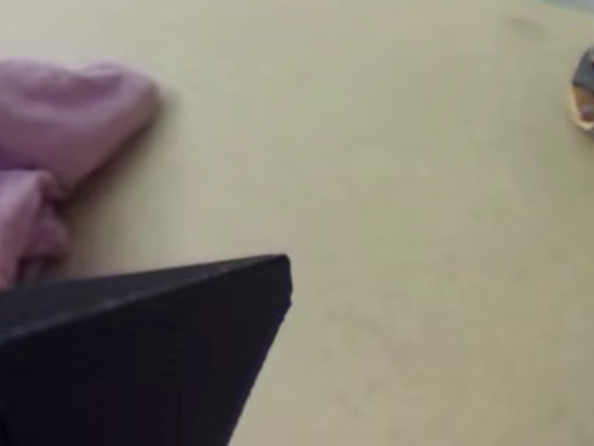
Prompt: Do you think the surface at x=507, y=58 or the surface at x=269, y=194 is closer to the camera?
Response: The surface at x=269, y=194.

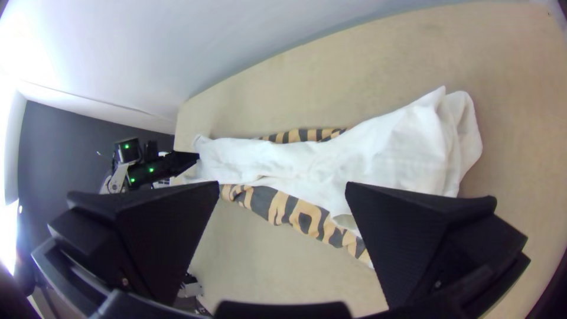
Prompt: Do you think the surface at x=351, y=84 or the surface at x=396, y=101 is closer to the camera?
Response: The surface at x=396, y=101.

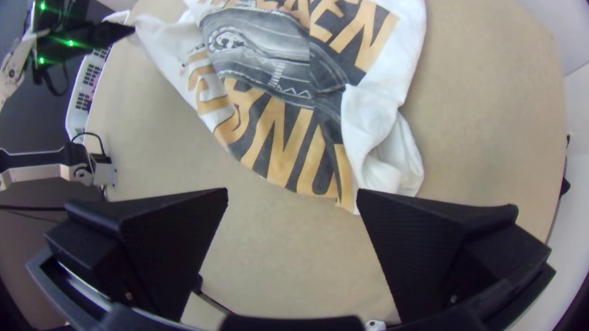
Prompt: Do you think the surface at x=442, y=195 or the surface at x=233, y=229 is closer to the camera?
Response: The surface at x=442, y=195.

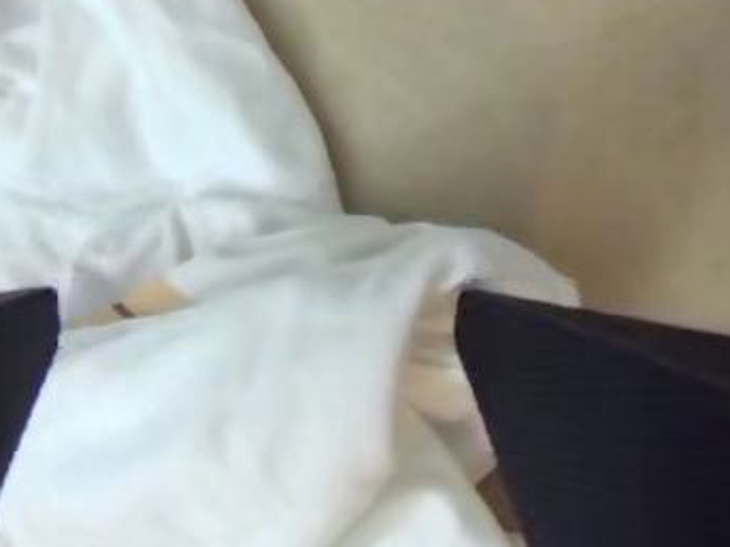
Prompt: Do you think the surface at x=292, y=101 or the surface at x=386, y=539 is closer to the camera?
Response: The surface at x=386, y=539.

